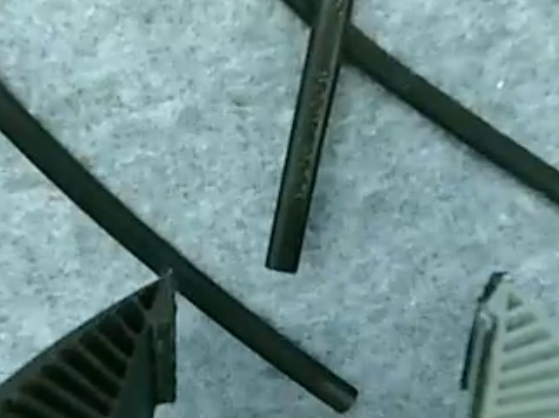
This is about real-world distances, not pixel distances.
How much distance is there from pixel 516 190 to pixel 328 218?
3.1 cm

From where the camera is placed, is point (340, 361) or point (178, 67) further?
point (340, 361)

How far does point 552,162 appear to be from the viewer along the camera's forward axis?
0.131 metres

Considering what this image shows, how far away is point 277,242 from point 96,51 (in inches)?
1.59

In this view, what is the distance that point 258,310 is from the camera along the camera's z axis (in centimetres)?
14.0

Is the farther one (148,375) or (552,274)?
(552,274)

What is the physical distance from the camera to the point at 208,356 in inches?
5.67

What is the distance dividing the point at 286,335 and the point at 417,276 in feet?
0.084

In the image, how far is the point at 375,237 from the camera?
0.135 meters

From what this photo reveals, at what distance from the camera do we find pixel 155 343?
0.115 m

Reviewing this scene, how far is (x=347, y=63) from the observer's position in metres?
0.121

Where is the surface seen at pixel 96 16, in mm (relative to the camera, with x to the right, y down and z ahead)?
(-27, -29, 116)

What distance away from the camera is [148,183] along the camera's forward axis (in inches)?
5.06

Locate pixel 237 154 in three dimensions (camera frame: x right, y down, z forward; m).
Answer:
(-0.007, -0.009, 0.127)

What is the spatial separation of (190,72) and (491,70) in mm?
46

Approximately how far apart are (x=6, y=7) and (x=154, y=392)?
6.2cm

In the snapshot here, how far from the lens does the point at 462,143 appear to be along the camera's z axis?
12.9cm

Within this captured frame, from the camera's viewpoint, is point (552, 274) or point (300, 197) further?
point (552, 274)

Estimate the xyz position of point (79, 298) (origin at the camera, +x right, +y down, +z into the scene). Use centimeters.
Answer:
(-3.5, 1.6, 13.8)

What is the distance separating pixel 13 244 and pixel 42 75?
0.031 meters

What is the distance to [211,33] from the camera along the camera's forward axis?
118 mm
